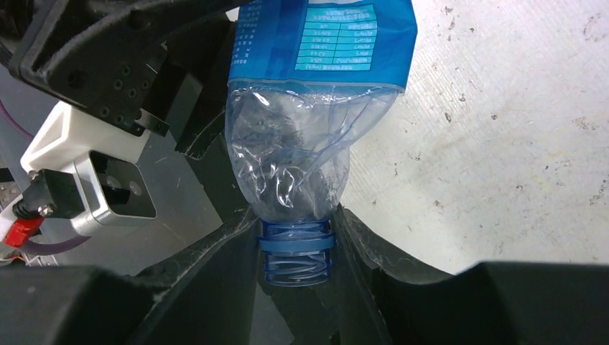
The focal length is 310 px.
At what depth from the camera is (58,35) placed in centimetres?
11.4

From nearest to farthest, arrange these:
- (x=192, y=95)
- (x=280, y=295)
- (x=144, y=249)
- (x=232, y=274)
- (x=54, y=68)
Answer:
(x=232, y=274)
(x=54, y=68)
(x=192, y=95)
(x=280, y=295)
(x=144, y=249)

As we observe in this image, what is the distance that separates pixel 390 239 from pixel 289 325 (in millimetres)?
188

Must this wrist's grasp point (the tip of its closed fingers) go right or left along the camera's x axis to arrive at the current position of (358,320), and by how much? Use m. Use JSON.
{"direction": "right", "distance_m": 0.017}

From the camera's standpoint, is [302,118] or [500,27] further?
[500,27]

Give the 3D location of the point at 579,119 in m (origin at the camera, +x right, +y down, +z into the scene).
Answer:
(0.270, -0.051, 0.300)

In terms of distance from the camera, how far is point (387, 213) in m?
0.371

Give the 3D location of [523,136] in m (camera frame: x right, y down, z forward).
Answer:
(0.227, -0.037, 0.317)

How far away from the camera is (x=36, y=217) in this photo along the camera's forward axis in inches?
5.89

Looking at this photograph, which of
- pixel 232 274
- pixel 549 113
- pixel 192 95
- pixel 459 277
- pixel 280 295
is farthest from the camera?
pixel 280 295

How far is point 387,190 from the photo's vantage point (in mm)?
369

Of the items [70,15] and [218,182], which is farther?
[218,182]

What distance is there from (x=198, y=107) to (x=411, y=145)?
0.801 feet

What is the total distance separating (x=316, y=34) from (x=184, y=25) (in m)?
0.056

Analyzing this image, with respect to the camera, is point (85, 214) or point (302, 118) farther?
point (85, 214)

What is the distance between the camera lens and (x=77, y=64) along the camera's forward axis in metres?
0.117

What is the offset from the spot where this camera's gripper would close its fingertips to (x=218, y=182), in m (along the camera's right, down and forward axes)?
(-0.116, -0.003, 0.294)

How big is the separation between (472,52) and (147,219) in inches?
13.46

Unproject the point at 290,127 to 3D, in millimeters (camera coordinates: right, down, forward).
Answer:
(-5, -19, 133)

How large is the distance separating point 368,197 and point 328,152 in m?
0.256

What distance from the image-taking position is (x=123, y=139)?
180mm

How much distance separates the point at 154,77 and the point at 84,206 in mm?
76

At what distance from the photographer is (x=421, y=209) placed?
1.172 feet

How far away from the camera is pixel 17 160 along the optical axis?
1.950 ft

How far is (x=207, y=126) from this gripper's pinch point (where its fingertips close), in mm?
93

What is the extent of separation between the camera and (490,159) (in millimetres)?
329

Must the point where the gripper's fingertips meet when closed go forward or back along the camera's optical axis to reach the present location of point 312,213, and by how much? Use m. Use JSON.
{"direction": "back", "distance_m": 0.021}
